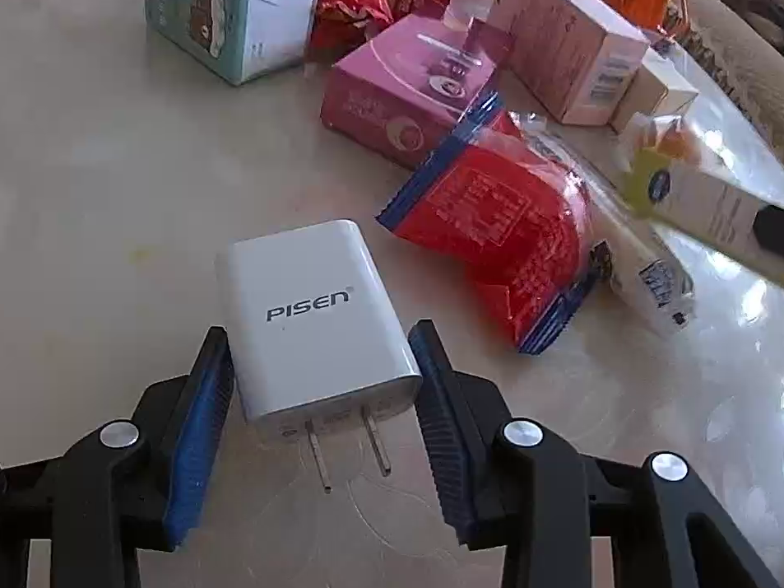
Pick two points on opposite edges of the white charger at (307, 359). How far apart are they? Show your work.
Real span: about 3.5 cm
Opposite edges: (237, 377), (404, 336)
Span in the image = sqrt((404 - 237)^2 + (377 - 336)^2) = 172 px
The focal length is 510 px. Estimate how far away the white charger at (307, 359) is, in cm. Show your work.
Distance = focal length * real span / span in the image = 510 * 3.5 / 172 = 10.4 cm
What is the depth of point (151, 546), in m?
0.06
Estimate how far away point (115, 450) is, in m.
0.07
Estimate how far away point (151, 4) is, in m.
0.24
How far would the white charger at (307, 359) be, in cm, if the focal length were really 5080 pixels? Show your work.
Distance = focal length * real span / span in the image = 5080 * 3.5 / 172 = 103.4 cm
